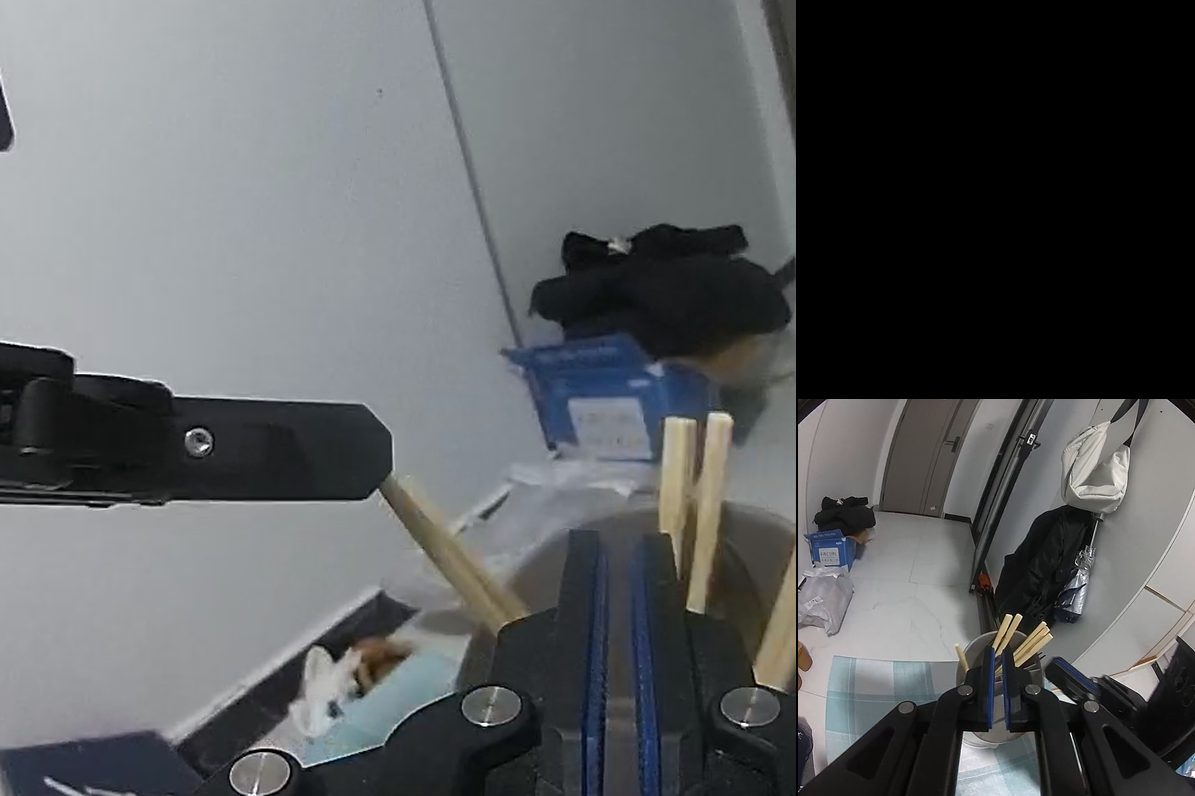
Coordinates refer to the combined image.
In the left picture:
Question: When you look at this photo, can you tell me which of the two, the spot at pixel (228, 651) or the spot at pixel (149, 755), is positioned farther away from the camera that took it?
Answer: the spot at pixel (228, 651)

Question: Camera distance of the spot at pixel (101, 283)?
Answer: 96cm

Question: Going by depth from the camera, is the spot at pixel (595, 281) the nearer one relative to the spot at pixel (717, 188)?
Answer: yes

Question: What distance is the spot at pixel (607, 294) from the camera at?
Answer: 125cm

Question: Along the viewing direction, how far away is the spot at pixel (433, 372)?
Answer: 131cm

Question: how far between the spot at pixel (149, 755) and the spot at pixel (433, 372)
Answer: 78cm

